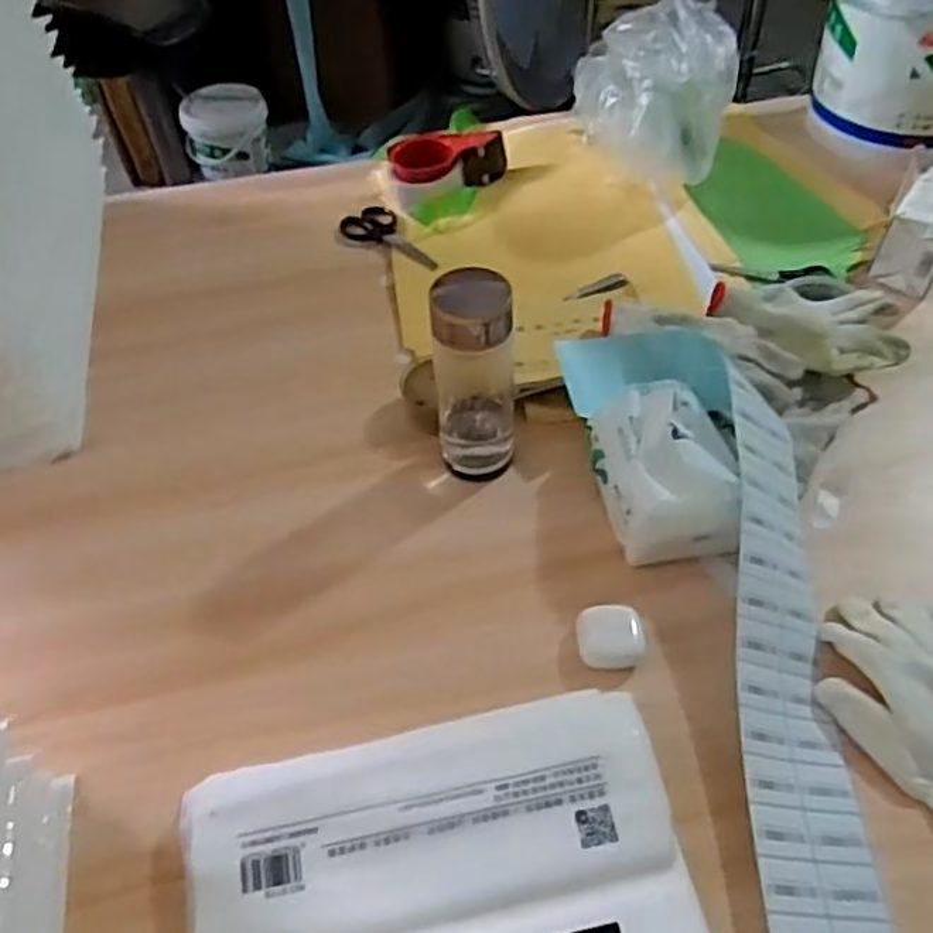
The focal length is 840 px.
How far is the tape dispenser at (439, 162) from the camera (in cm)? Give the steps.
Endpoints: (387, 162), (506, 157)
Actual span ≈ 14.7 cm
Span in pixels = √((506 − 387)² + (162 − 157)²) = 119 px
Depth = focal length × actual span ÷ span in pixels = 840 × 14.7 ÷ 119 = 103.8 cm
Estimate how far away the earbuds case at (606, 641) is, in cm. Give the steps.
Endpoints: (575, 639), (645, 639)
Actual span ≈ 5.3 cm
Span in pixels = 645 − 575 = 70 px
Depth = focal length × actual span ÷ span in pixels = 840 × 5.3 ÷ 70 = 63.6 cm
